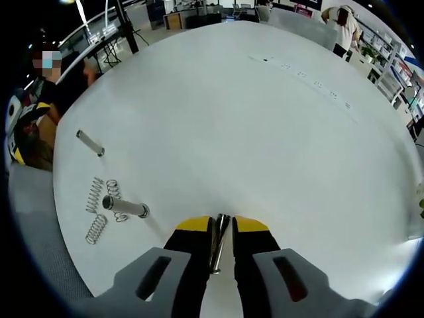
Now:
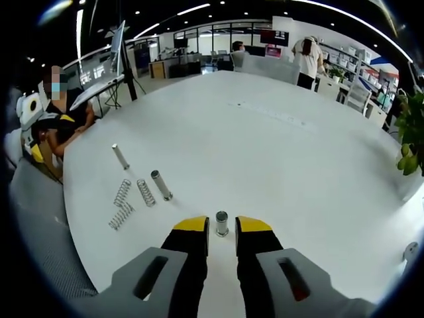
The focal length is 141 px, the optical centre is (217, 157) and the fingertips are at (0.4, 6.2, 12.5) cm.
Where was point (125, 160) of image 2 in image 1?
[98, 145]
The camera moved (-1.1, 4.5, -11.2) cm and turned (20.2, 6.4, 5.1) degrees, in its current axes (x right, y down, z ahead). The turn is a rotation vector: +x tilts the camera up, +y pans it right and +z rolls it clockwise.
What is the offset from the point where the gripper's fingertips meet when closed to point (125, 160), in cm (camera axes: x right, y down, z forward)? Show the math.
Same point in image 1: (98, 145)
Lens distortion: too large to triangulate
Estimated depth ≈ 24.3 cm
Right of the camera ≈ -18.7 cm
Down from the camera ≈ 0.7 cm
From the fingertips = (right, down, depth) − fingertips = (-18.7, 0.7, 24.3) − (0.4, 6.2, 12.5) = (-19.1, -5.5, 11.8) cm
If I closed now, would that point be between the fingertips? no
